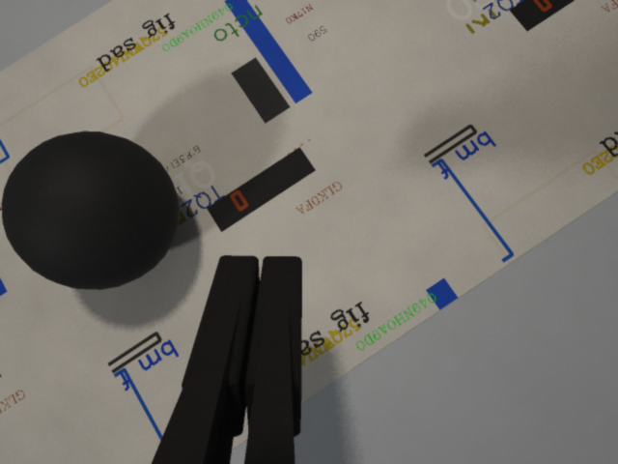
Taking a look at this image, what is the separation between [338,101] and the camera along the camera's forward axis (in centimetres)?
18.6

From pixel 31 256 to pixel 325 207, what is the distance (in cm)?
10.8

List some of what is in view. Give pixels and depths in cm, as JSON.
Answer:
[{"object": "ball", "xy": [90, 210], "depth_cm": 12.8}]

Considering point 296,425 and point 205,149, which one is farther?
point 205,149

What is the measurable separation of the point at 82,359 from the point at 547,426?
0.191 m

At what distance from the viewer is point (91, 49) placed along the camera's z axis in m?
0.198

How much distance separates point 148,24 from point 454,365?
0.677ft

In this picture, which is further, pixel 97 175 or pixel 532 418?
pixel 532 418

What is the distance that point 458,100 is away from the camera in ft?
0.598

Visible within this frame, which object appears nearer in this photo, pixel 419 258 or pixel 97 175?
pixel 97 175

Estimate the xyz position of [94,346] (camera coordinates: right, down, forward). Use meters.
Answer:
(-0.092, 0.049, 0.178)

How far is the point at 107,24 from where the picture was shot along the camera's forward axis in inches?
7.85

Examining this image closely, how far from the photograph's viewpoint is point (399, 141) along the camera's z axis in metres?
0.181

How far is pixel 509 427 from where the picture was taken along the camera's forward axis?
162 mm

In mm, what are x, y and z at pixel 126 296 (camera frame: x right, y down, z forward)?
(-79, 28, 180)

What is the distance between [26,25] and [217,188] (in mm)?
129

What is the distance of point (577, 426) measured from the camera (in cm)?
16.1

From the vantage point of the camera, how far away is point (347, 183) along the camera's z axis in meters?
0.180
